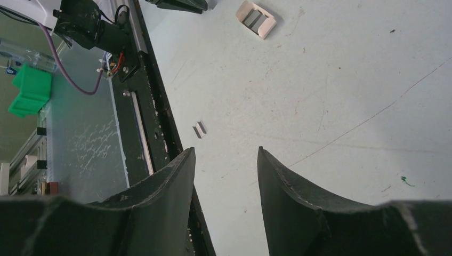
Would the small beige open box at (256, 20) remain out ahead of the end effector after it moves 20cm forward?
Yes
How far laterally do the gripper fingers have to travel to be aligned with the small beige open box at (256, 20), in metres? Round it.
right by 0.05
